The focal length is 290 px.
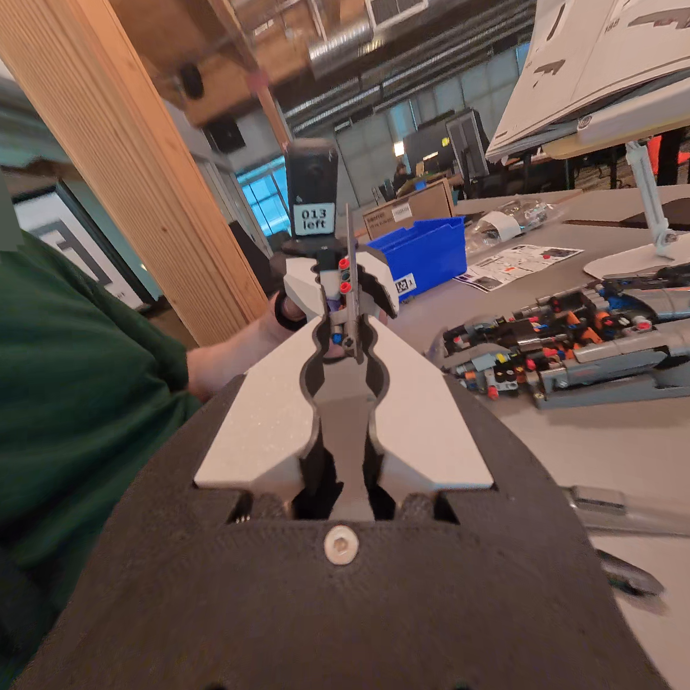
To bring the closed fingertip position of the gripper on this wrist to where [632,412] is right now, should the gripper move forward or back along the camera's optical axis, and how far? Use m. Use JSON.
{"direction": "forward", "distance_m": 0.053}

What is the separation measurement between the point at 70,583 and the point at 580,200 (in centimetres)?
99.6

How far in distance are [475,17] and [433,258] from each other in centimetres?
616.5

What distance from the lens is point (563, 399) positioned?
0.742ft

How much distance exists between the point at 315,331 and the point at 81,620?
0.297 ft

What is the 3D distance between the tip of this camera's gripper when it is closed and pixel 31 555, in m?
0.212

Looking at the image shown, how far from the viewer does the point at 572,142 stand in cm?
32.7

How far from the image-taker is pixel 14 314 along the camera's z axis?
0.669 ft

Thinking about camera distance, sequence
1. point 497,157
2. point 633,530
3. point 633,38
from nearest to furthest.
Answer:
1. point 633,530
2. point 633,38
3. point 497,157

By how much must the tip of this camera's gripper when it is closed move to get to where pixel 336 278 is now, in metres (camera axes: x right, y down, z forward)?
(-0.009, -0.047, 0.117)

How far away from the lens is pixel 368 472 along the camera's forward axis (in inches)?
9.66

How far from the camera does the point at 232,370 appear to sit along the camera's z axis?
0.357 metres

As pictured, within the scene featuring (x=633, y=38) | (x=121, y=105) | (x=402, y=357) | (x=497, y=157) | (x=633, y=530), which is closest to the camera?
(x=402, y=357)

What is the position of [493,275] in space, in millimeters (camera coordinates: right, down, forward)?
(258, -120, 501)

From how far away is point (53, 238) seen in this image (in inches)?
24.19

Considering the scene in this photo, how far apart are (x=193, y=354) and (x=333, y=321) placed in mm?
312

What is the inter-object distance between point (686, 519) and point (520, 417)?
9.9 cm

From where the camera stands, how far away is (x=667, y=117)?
0.247 metres

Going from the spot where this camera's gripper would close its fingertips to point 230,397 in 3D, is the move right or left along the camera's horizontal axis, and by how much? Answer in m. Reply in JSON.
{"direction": "left", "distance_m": 0.034}

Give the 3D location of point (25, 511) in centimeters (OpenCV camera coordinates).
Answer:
(-18.0, 9.4, 16.4)

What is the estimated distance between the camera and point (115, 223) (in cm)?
63.6

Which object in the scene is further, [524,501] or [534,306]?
[534,306]

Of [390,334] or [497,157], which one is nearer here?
[390,334]

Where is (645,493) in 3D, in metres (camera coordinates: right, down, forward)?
(0.169, 0.084, 0.163)

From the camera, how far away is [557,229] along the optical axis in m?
0.574

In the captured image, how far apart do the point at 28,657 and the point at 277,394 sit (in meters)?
0.190

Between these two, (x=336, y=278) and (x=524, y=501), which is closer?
(x=524, y=501)
